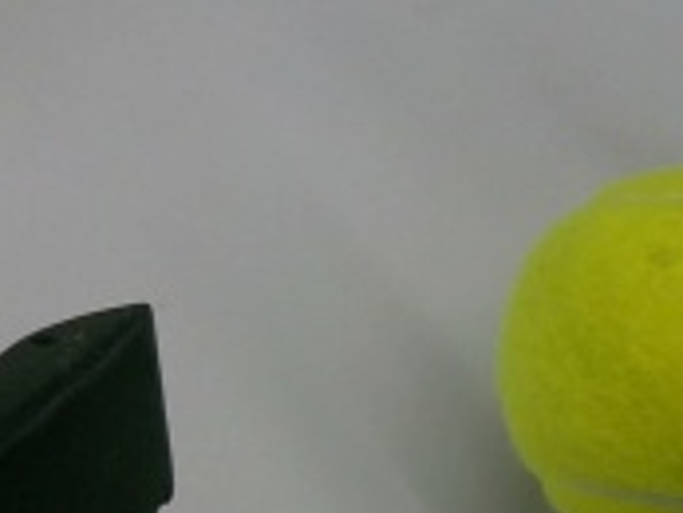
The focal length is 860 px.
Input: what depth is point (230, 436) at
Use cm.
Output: 18.0 cm
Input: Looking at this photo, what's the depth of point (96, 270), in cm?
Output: 20.3 cm
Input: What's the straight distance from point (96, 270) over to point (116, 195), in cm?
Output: 1.9 cm
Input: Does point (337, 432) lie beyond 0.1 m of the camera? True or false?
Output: true
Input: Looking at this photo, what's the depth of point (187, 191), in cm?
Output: 20.8 cm
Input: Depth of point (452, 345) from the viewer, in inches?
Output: 7.0 in
